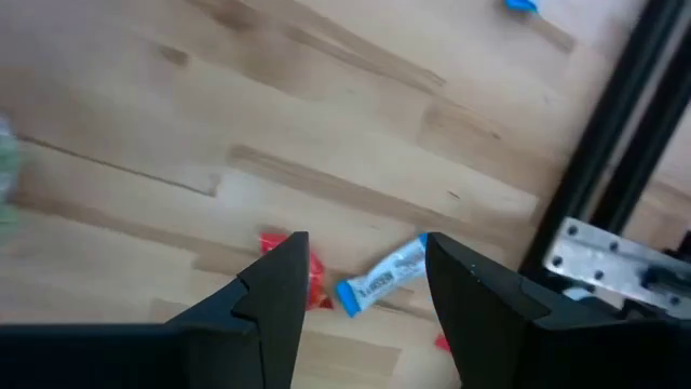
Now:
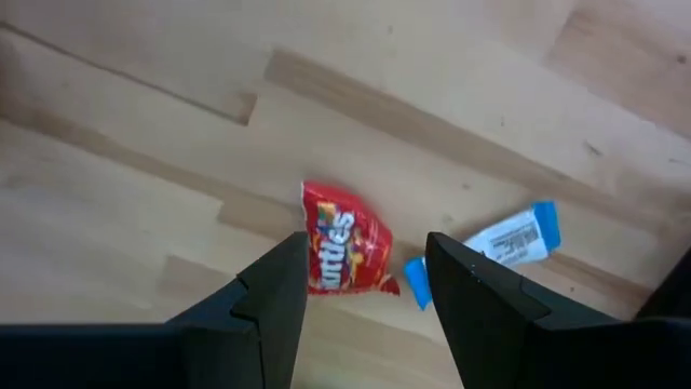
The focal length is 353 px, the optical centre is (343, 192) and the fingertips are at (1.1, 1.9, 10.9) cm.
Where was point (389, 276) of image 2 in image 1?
[325, 295]
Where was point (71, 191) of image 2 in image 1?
[72, 257]
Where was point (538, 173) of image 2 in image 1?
[420, 213]
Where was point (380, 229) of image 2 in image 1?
[316, 262]
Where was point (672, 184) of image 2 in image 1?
[507, 213]
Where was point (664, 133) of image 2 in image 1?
[496, 181]
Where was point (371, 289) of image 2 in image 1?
[313, 306]
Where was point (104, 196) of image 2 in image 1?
[100, 257]
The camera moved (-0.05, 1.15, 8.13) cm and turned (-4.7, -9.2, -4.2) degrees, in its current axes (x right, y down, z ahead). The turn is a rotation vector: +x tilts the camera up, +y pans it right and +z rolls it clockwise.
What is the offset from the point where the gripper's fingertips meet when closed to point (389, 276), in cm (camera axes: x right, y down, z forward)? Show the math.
In image 1: (325, 295)
Lens distortion: small
With the camera's turn undone = (325, 295) rotated by (4.7, 9.2, 4.2) degrees = (375, 265)
Shift in x = 375 − 389 = -14 px
Pixels from centre = 375 − 343 = 32 px
Depth = (focal length × move right − pixels from centre × move ahead) ÷ shift = (353 × (-0.05) − 32 × 8.13) ÷ (-14) = (-17.65 − 260.16) ÷ (-14) = -277.81 ÷ (-14) = 19.8 cm
Right of the camera = (x − centre x) × depth ÷ focal length = (389 − 343) × 19.8 ÷ 353 = 2.6 cm
Down from the camera = (y − centre y) × depth ÷ focal length = (276 − 192) × 19.8 ÷ 353 = 4.7 cm
Offset = (right, down, depth) − fingertips = (2.6, 4.7, 19.8) − (1.1, 1.9, 10.9) = (1.5, 2.8, 8.9) cm
Between the fingers? no
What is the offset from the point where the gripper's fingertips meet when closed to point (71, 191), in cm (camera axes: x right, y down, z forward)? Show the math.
In image 1: (72, 257)
Lens distortion: small
With the camera's turn undone = (72, 257) rotated by (4.7, 9.2, 4.2) degrees = (152, 207)
Shift in x = 152 − 71 = 81 px
Pixels from centre = 152 − 343 = -191 px
Depth = (focal length × move right − pixels from centre × move ahead) ÷ shift = (353 × (-0.05) − (-191) × 8.13) ÷ 81 = (-17.65 − (-1552.83)) ÷ 81 = 1535.18 ÷ 81 = 19.0 cm
Right of the camera ≈ -14.9 cm
Down from the camera ≈ 0.0 cm
Offset = (right, down, depth) − fingertips = (-14.9, 0.0, 19.0) − (1.1, 1.9, 10.9) = (-16.0, -1.9, 8.1) cm
Between the fingers? no
